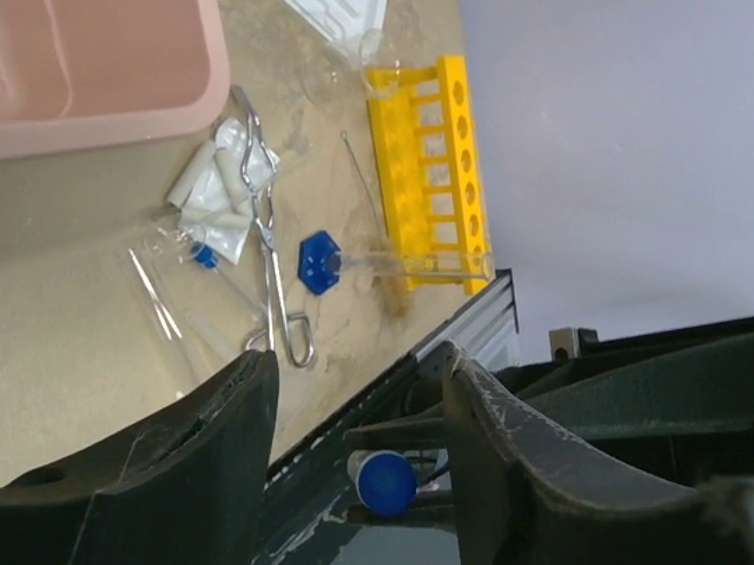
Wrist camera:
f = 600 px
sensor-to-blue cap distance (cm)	13
